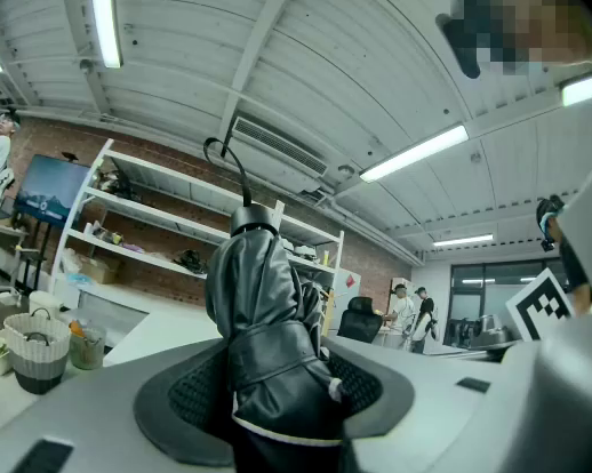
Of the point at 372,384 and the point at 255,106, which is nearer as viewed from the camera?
the point at 372,384

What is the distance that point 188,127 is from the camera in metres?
1.932

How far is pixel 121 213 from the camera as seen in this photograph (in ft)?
4.644

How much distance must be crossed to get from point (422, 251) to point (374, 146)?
157.37 inches

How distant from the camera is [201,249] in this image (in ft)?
6.294

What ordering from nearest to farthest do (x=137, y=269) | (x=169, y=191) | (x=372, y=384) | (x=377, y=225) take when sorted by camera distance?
(x=372, y=384) < (x=137, y=269) < (x=169, y=191) < (x=377, y=225)

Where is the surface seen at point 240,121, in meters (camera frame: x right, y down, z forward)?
(-0.557, -1.252, 1.635)

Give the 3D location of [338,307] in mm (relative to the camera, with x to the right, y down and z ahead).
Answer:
(579, 925, 2146)

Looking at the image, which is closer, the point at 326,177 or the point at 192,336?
the point at 192,336

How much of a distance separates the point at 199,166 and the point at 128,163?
953mm

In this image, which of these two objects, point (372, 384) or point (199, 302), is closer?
point (372, 384)

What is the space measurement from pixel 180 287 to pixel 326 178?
2.563 meters

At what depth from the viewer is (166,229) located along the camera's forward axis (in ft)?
5.608

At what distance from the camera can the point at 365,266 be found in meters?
3.473

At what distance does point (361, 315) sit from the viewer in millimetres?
1616

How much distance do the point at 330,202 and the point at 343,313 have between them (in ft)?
5.335

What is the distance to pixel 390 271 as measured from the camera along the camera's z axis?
4.018 metres

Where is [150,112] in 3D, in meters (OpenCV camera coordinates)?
(-1.900, -1.780, 1.614)

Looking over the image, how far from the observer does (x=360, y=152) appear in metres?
2.070

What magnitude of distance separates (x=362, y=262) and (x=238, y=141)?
3059 mm

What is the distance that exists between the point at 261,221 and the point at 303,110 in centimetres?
205.1

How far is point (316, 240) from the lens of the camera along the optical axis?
7.963 ft

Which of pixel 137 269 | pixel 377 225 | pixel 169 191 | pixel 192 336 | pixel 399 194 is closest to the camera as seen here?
pixel 192 336
